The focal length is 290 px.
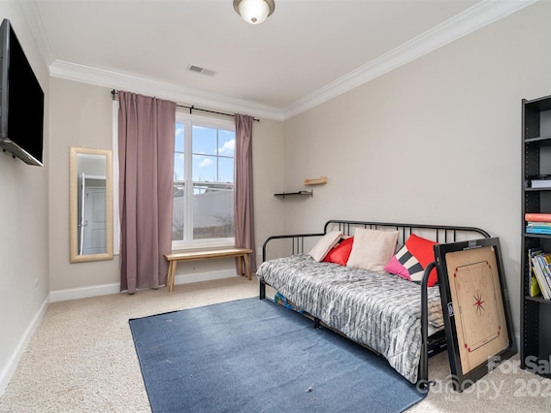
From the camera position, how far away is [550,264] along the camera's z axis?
1785 millimetres

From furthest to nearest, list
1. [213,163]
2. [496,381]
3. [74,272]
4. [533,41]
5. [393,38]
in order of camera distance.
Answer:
[213,163]
[74,272]
[393,38]
[533,41]
[496,381]

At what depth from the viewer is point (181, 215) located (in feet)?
13.3

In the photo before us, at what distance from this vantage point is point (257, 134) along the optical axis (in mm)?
4592

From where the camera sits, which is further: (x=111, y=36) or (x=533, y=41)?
(x=111, y=36)

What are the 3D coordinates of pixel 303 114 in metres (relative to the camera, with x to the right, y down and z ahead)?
(0.42, -1.39, 4.40)

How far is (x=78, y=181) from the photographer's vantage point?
334cm

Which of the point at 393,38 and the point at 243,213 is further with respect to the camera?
the point at 243,213

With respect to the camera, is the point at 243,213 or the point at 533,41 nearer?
the point at 533,41

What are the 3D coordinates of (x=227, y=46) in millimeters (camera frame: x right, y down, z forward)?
(-470, -1576, 2861)

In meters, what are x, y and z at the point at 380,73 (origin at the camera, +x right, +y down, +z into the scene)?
(1.14, -1.45, 3.15)

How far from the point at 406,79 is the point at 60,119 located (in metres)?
3.74

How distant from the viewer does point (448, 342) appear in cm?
163

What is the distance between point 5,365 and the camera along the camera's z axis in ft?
5.69

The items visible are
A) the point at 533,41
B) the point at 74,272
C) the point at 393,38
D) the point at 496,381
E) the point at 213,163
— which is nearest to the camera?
the point at 496,381

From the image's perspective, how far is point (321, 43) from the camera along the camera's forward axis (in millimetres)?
2798

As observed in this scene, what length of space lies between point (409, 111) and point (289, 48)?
4.42ft

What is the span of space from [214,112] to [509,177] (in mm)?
3528

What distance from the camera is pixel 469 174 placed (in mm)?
2387

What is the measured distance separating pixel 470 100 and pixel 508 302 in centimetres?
159

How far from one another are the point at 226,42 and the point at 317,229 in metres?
2.54

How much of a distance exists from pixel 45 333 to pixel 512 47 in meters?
4.27

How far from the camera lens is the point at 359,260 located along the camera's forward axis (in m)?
2.89
